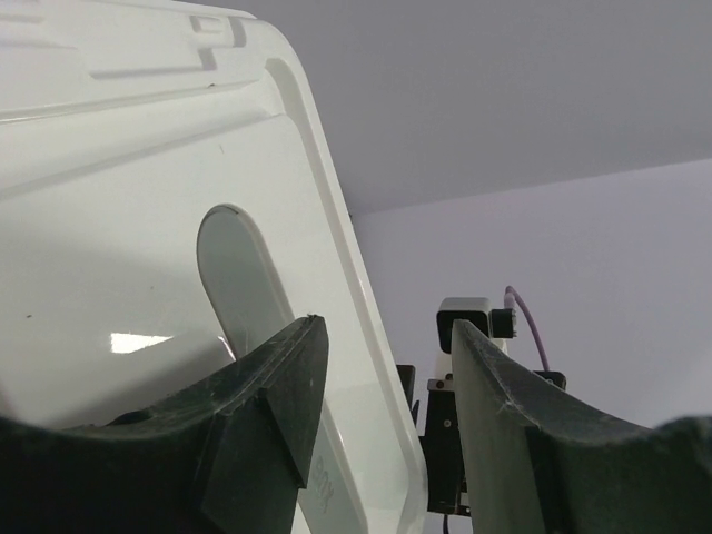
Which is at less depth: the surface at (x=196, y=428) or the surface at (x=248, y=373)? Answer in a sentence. It looks like the surface at (x=196, y=428) is nearer.
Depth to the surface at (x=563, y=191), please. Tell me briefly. 95.5 centimeters.
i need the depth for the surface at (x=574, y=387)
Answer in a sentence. The surface at (x=574, y=387) sits about 90.2 centimeters away.
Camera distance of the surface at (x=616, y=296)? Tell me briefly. Around 90.6 centimeters.
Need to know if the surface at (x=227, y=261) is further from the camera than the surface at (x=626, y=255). no
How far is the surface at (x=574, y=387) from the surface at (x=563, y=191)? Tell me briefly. ~39.4 centimeters
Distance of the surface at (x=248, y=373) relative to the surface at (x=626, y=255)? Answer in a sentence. They're about 99.0 centimeters apart.
